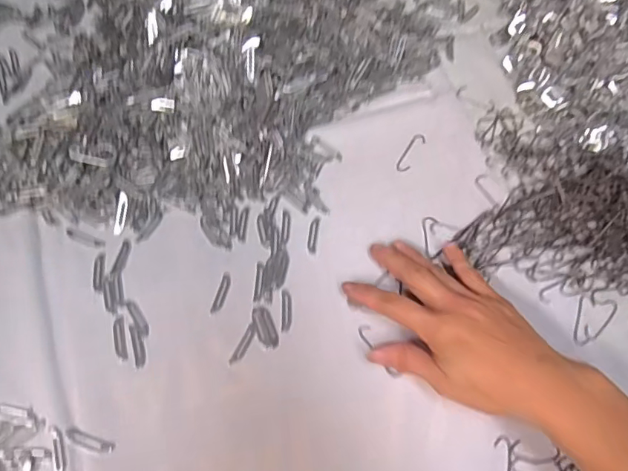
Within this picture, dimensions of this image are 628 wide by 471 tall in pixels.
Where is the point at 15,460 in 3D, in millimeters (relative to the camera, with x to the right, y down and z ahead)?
(-203, 153, 333)

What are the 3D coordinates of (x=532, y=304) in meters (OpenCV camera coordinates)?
(0.172, 0.054, 0.384)

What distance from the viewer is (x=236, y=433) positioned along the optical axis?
344 mm

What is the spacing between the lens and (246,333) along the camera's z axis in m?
0.372

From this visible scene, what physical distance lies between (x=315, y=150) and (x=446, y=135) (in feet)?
0.398

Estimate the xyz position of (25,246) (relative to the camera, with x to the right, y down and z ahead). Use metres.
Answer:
(-0.233, 0.009, 0.396)

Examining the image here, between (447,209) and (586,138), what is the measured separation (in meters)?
0.147

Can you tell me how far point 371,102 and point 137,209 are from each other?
234 millimetres

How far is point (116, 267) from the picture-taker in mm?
392

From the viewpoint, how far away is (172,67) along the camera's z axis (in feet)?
1.435

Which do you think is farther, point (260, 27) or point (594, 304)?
point (260, 27)

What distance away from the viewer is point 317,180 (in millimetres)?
428

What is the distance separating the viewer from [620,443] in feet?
0.853

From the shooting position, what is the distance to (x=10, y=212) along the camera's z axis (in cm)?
40.5

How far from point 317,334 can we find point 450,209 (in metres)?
0.156

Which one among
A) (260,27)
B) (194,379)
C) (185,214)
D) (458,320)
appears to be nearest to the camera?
(458,320)

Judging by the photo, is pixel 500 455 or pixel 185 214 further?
pixel 185 214

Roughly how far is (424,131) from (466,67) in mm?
89

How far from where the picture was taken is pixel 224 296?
0.383m

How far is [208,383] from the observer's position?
0.357 metres

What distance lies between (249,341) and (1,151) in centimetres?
27.4

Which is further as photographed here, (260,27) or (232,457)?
(260,27)

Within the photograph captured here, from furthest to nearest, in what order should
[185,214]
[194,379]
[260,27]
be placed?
[260,27] → [185,214] → [194,379]
